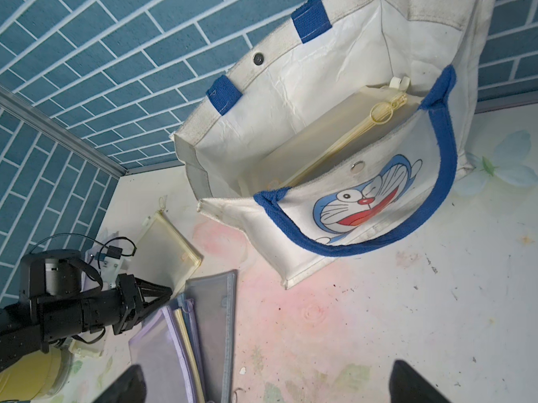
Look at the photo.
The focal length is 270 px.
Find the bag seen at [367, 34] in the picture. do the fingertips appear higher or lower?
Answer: lower
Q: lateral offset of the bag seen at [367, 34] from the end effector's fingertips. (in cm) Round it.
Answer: 13 centimetres right
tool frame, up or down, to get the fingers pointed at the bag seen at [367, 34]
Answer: up
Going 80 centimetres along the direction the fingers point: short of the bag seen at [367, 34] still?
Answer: no
